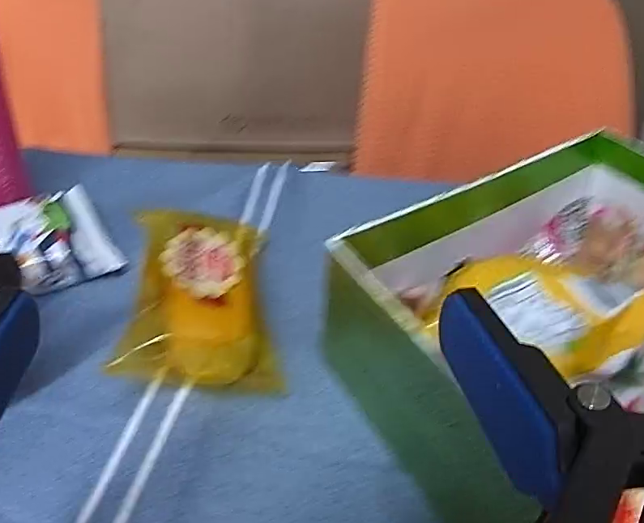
The z-distance from the camera to the spot at pixel (94, 287) is 25 centimetres.
From the camera's viewpoint, the farther of the spot at pixel (110, 42) and the spot at pixel (505, 201) is the spot at pixel (110, 42).
Relative to the camera, the spot at pixel (304, 419) sits at a depth of 20 centimetres.
Looking at the spot at pixel (380, 331) and the spot at pixel (400, 295), the one further back is the spot at pixel (400, 295).
Measured from the camera, the spot at pixel (613, 111) is 52 centimetres away.
